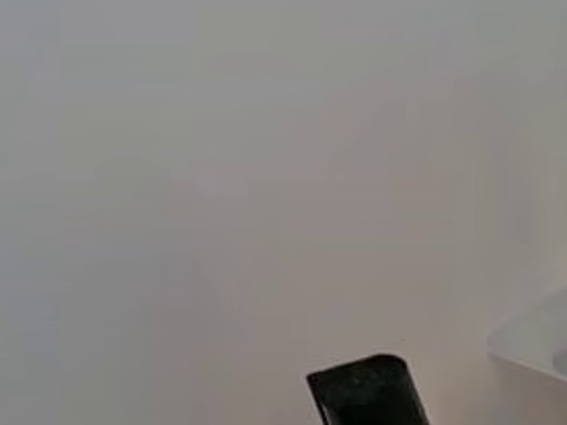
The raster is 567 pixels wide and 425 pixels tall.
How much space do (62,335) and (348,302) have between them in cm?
17.3

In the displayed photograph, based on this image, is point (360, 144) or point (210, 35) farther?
point (360, 144)

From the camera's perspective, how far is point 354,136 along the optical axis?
19.64 inches

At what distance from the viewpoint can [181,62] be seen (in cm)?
45.3

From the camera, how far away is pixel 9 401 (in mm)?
427

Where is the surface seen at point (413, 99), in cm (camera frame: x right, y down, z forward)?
(8.3, -7.1, 51.4)

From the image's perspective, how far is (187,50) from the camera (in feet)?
1.490

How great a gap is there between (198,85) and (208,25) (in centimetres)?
3.3

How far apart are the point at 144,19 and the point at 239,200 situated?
0.111m

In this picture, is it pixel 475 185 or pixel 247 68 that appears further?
pixel 475 185

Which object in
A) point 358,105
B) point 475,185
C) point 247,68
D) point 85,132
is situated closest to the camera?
point 85,132

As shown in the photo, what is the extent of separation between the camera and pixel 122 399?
451 millimetres

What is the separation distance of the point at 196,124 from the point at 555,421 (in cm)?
25.6

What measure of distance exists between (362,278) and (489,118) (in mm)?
140

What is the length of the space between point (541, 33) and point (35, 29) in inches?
12.96

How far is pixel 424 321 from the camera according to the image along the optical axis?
529mm

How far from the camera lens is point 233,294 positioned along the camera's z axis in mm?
474

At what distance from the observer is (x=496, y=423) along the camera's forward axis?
0.561 metres

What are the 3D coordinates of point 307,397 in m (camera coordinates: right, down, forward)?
(0.015, 0.115, 0.497)

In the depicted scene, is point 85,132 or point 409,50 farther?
point 409,50

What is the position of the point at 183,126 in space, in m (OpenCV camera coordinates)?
(-0.055, -0.047, 0.456)

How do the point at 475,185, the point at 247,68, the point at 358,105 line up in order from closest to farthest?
the point at 247,68, the point at 358,105, the point at 475,185

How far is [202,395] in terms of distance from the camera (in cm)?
47.0
